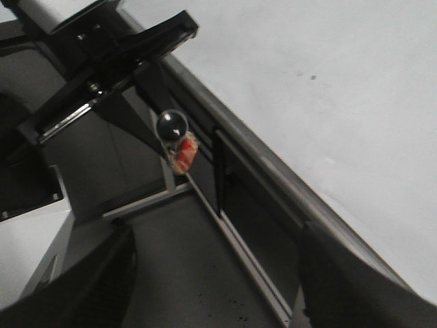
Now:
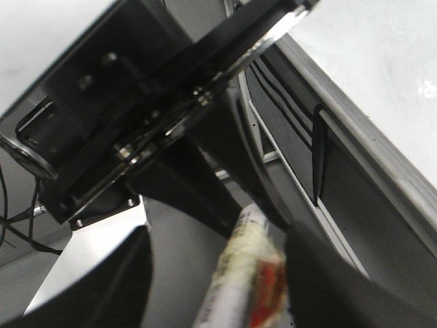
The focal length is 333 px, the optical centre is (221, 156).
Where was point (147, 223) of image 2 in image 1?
[71, 213]
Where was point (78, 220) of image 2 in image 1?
[5, 213]
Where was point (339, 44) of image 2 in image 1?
[223, 75]
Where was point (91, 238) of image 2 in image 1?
[17, 229]
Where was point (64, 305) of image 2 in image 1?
on the gripper
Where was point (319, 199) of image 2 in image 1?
[222, 210]
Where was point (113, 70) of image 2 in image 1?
moved
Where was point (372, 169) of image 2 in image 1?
[245, 156]
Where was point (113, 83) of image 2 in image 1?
moved
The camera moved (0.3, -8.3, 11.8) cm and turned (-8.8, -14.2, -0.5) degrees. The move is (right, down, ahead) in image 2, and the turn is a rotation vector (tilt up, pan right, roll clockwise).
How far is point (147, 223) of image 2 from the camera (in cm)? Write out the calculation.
Match in image 1: (71, 213)
Lens distortion: small
Without the rotation = (71, 213) rotated by (8.8, 14.2, 0.5) degrees = (163, 158)
Disparity in y = 158 - 223 = -65 px
Pixels from centre = 158 - 156 = 2 px
Depth = (focal length * move down - pixels from centre * move ahead) / disparity = (333 * (-8.3) - 2 * 11.8) / (-65) = (-2763.9 - 23.6) / (-65) = -2787.5 / (-65) = 42.9 cm
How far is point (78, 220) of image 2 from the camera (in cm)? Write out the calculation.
Match in image 1: (5, 213)
Lens distortion: small
Without the rotation = (5, 213) rotated by (8.8, 14.2, 0.5) degrees = (110, 156)
Disparity in y = 156 - 220 = -64 px
Pixels from centre = 156 - 156 = 0 px
Depth = (focal length * move down - pixels from centre * move ahead) / disparity = (333 * (-8.3) - 0 * 11.8) / (-64) = (-2763.9 - 0) / (-64) = -2763.9 / (-64) = 43.2 cm
